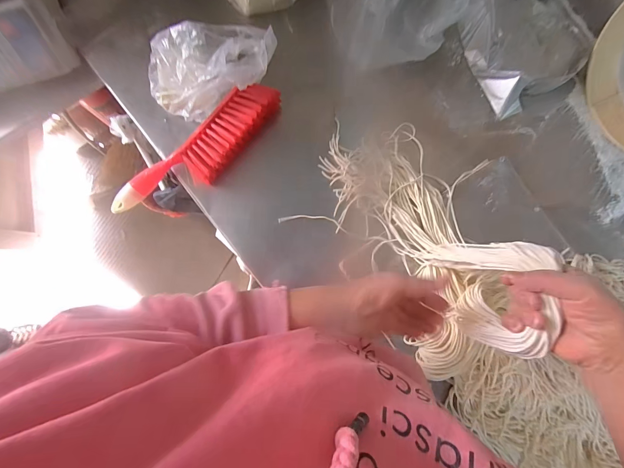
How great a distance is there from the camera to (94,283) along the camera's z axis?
6.271ft

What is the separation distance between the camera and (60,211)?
1486 mm

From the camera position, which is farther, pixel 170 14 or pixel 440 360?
pixel 170 14

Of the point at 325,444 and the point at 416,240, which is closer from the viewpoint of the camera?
the point at 325,444

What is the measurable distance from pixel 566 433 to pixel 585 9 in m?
0.75

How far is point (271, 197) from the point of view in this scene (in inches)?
19.52

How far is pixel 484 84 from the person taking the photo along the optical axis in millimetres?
542

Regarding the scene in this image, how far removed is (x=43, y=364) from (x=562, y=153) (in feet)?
2.49

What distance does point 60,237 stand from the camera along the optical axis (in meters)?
1.50

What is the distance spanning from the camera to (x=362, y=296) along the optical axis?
303mm

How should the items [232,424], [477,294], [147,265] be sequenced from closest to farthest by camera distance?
[232,424] < [477,294] < [147,265]

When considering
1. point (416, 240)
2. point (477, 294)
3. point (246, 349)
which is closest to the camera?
point (246, 349)

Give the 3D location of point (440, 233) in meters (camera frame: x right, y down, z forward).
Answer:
(0.210, -0.001, 0.487)

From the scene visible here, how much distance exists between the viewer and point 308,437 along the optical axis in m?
0.15

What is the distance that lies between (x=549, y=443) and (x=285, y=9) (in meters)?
0.83

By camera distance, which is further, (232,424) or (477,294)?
(477,294)

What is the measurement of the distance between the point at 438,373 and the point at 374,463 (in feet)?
1.12

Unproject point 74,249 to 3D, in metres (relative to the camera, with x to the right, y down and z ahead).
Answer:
(-1.330, 0.090, 1.669)

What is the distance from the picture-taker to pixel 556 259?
29.4 centimetres

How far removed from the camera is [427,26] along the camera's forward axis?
48.7cm

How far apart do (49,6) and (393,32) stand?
527mm

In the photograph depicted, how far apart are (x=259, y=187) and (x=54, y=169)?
1342 mm

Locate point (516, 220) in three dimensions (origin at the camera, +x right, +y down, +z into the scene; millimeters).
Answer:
(357, -24, 521)
